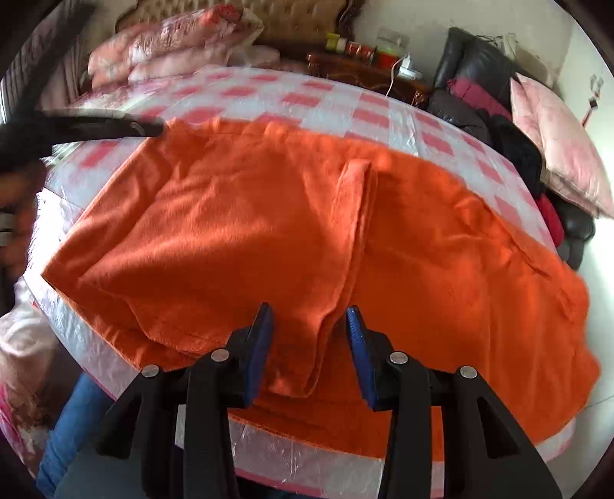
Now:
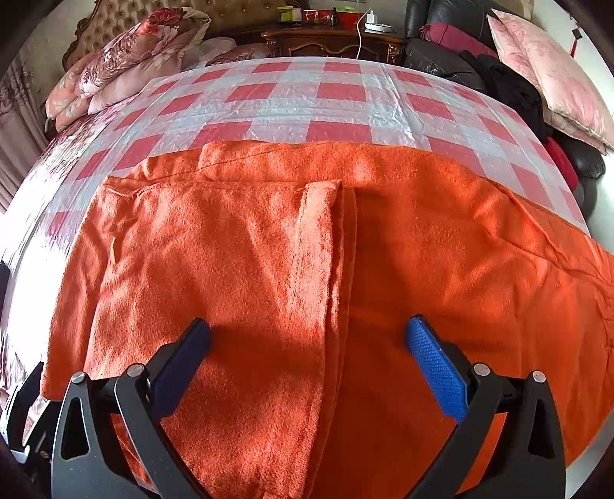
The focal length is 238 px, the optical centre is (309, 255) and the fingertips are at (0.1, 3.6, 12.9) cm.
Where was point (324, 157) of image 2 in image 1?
[359, 148]
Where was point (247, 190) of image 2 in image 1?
[307, 153]
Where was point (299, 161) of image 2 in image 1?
[342, 146]
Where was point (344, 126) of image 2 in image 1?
[370, 140]
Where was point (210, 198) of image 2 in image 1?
[279, 152]
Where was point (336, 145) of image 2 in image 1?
[368, 143]
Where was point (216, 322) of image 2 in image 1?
[271, 225]
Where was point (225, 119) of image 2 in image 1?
[281, 112]
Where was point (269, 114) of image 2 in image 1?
[316, 118]
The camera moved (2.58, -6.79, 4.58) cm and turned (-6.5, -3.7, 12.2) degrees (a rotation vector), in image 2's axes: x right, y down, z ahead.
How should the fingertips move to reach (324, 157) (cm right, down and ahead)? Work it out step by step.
In image 1: (359, 148)
Lens distortion: too large to triangulate
Depth ≈ 13.5 cm
Right of the camera ≈ 0.9 cm
Down from the camera ≈ -5.9 cm
Offset = (right, down, depth) − fingertips = (0.9, -5.9, 13.5) − (0.1, 3.6, 12.9) = (0.8, -9.5, 0.6) cm
Between the fingers? no
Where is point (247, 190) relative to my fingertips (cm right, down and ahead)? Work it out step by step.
In image 1: (307, 153)
Lens distortion: too large to triangulate
Depth ≈ 13.6 cm
Right of the camera ≈ -3.7 cm
Down from the camera ≈ -3.9 cm
Offset = (right, down, depth) − fingertips = (-3.7, -3.9, 13.6) − (0.1, 3.6, 12.9) = (-3.8, -7.5, 0.7) cm
Between the fingers? no
